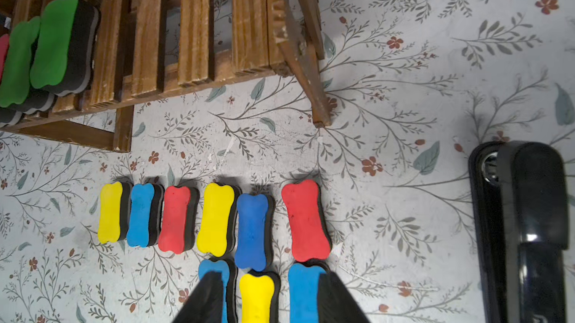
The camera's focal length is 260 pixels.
To be level with the stapler, the gripper must still advance 6 cm.
The stapler is positioned to the gripper's right.
